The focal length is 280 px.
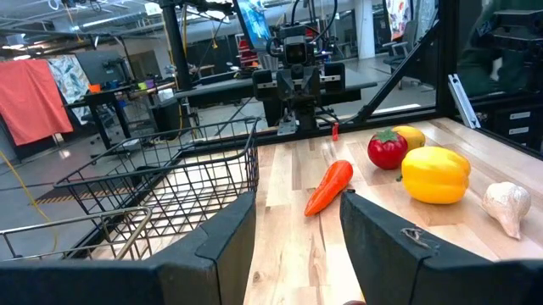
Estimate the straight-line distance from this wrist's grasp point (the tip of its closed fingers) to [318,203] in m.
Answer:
0.315

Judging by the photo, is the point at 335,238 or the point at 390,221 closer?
the point at 390,221

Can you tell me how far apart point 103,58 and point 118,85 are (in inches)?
16.42

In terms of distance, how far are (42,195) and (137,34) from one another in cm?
285.9

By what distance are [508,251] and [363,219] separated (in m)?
0.313

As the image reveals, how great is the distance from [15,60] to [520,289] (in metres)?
5.887

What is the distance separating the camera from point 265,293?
0.298 metres

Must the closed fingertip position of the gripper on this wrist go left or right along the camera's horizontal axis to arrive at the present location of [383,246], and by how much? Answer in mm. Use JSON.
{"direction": "right", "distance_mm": 19}

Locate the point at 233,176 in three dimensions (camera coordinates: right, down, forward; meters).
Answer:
(-0.088, 0.047, 0.603)

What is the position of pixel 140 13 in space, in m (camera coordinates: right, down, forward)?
(-2.328, -2.483, 4.749)

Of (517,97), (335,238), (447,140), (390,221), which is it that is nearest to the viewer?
(390,221)

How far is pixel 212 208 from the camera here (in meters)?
0.490

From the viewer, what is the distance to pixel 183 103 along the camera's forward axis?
1.145 metres

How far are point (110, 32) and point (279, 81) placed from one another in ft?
17.045

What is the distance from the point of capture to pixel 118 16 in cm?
464.0

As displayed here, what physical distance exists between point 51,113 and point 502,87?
565.9 cm

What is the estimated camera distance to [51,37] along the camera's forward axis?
452.7 centimetres

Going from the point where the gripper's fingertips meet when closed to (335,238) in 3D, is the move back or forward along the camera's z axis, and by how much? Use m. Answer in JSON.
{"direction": "forward", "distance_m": 0.249}

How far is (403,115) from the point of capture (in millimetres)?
736

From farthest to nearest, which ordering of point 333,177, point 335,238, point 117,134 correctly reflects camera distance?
point 117,134 > point 333,177 > point 335,238

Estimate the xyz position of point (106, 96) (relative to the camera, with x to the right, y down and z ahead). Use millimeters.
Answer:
(-2203, -779, 3588)

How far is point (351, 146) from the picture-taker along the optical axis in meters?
0.639

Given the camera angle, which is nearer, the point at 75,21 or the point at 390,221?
the point at 390,221

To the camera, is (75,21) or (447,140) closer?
(447,140)

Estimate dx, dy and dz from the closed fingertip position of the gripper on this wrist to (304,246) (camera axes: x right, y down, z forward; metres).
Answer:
(0.029, 0.099, 0.246)

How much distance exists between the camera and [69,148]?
4.892 metres

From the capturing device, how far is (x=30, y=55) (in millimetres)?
4504
